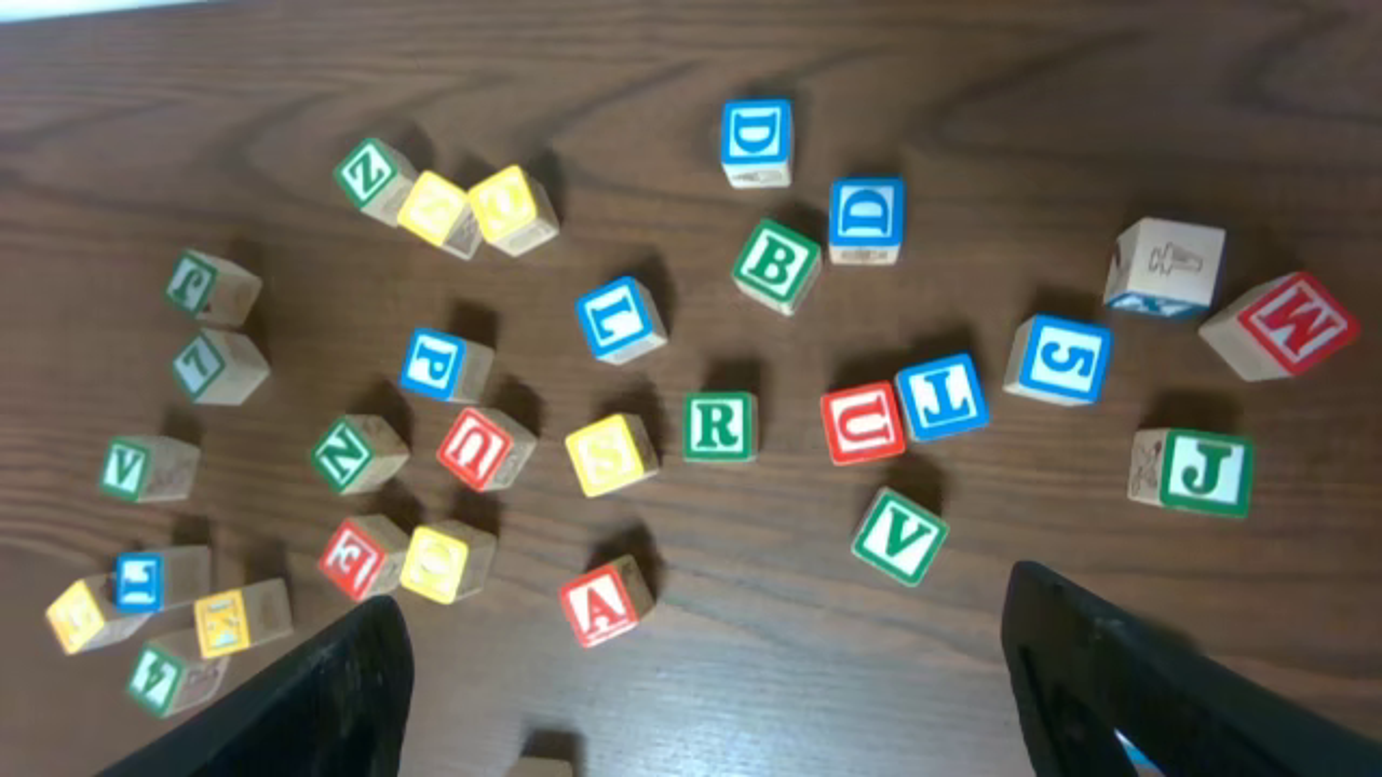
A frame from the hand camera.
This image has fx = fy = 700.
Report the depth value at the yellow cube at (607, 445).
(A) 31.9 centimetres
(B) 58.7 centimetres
(A) 31.9 centimetres
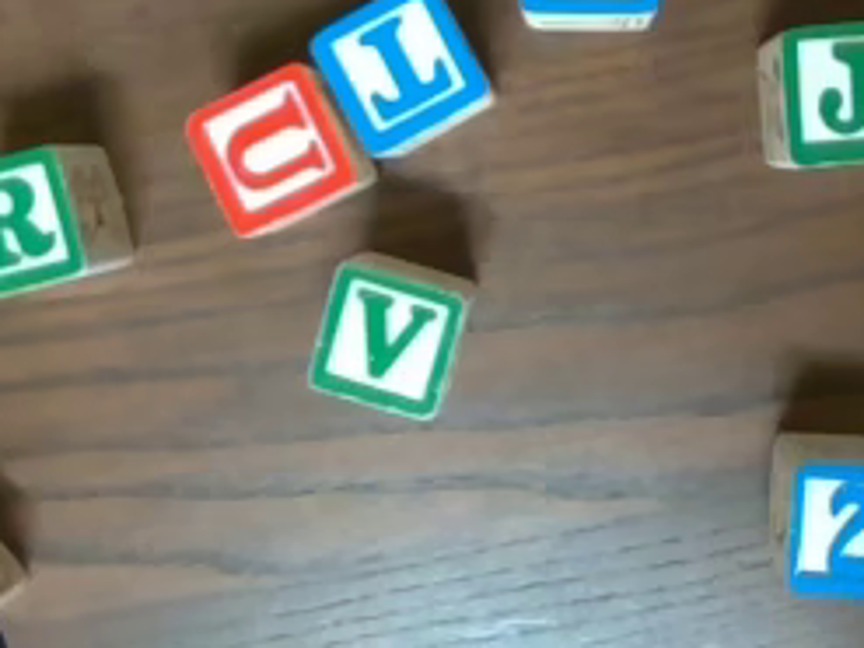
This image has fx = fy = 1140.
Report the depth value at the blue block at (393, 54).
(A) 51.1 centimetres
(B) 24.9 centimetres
(B) 24.9 centimetres
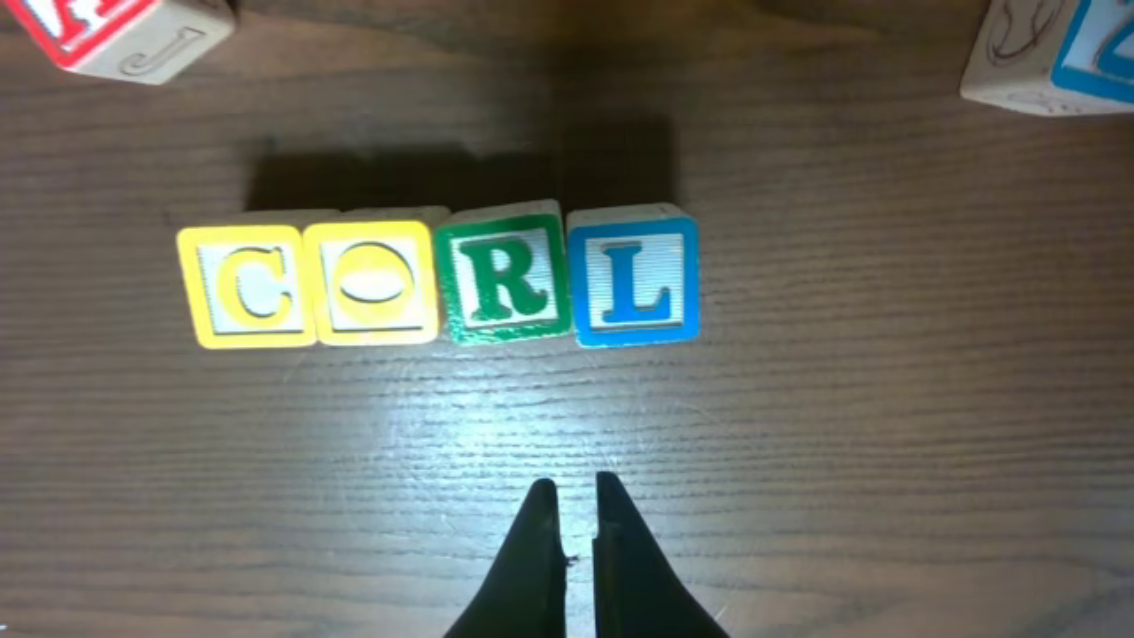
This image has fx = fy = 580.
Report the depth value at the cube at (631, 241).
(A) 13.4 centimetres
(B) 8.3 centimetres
(A) 13.4 centimetres
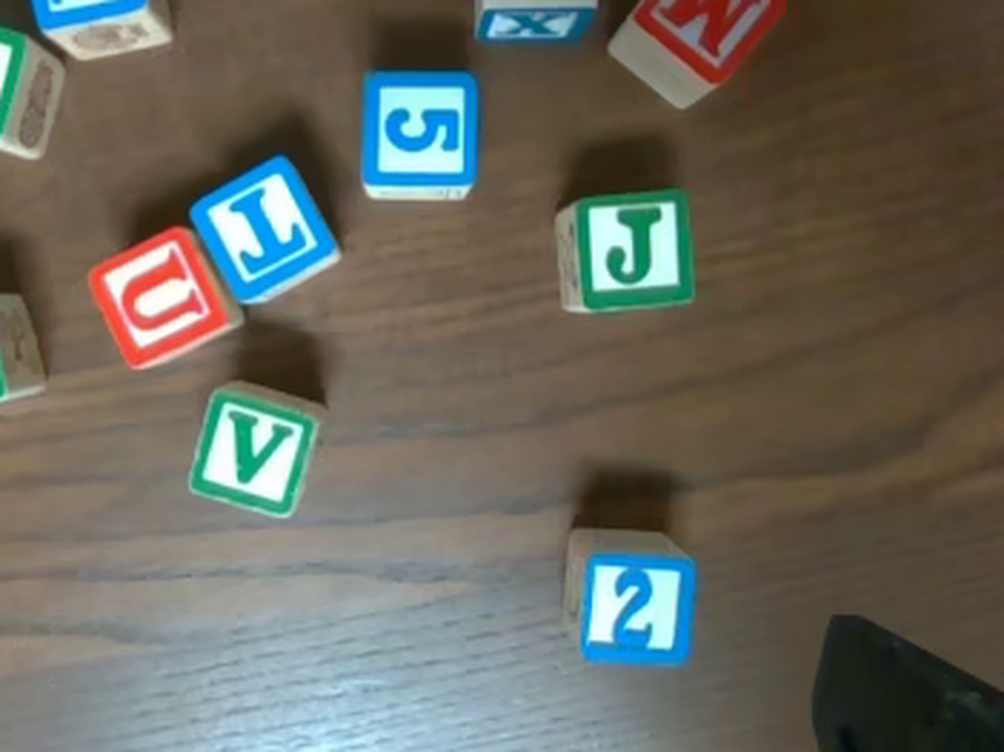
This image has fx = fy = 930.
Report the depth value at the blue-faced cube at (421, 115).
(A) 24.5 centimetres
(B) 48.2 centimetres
(A) 24.5 centimetres
